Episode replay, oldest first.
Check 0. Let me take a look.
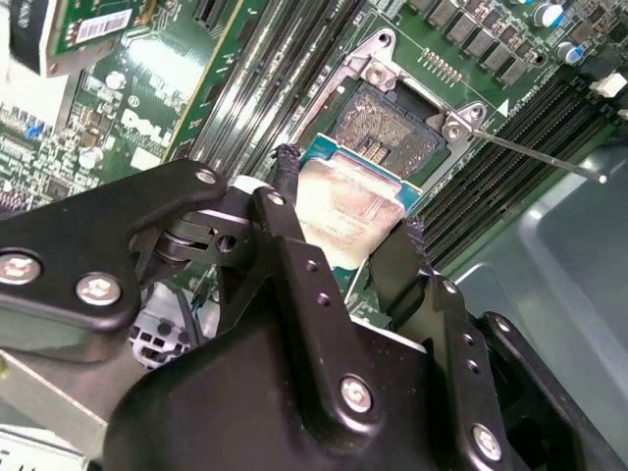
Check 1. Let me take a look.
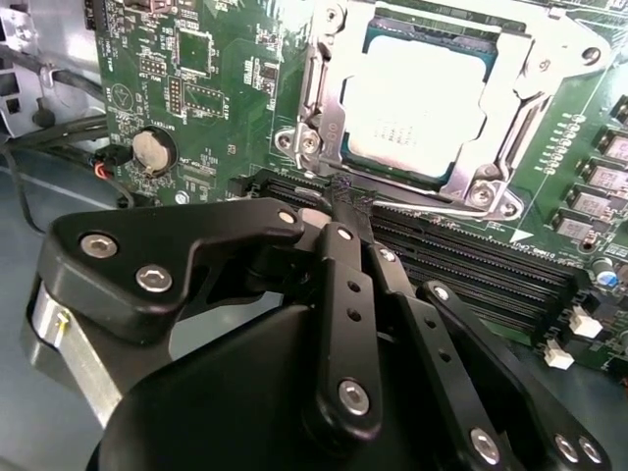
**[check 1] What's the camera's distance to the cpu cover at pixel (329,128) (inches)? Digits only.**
5.9

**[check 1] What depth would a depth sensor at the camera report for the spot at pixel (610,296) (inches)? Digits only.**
5.5

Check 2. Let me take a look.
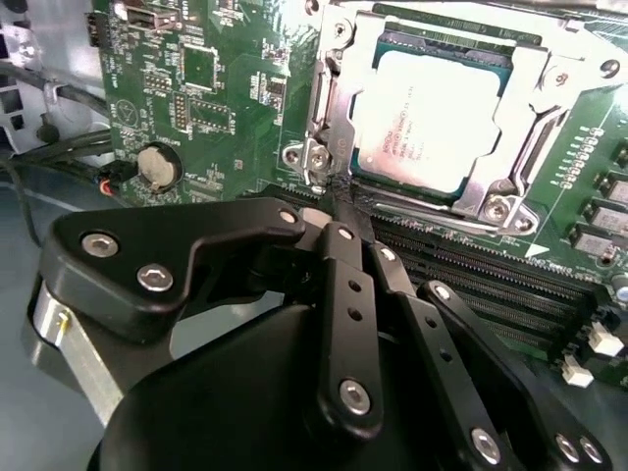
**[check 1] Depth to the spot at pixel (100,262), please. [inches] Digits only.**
2.7

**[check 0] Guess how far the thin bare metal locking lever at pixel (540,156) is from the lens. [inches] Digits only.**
5.7

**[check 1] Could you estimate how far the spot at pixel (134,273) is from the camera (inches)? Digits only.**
2.7

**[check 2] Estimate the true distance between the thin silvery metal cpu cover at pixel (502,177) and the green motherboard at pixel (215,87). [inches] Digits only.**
4.6

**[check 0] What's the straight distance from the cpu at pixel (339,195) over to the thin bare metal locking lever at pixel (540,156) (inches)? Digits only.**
3.0

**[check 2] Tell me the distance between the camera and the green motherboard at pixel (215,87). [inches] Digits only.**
6.3

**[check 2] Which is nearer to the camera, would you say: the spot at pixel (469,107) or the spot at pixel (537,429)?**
spot at pixel (537,429)

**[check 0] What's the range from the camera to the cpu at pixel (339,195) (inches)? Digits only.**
5.5

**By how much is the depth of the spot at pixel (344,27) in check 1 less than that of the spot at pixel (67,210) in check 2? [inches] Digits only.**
3.4

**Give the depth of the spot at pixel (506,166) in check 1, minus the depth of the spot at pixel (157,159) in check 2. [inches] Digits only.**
-1.7

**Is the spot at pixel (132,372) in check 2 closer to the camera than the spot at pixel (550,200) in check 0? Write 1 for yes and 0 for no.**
1

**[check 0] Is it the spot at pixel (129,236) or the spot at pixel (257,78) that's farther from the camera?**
spot at pixel (257,78)

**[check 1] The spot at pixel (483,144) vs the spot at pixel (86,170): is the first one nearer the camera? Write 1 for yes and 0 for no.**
1

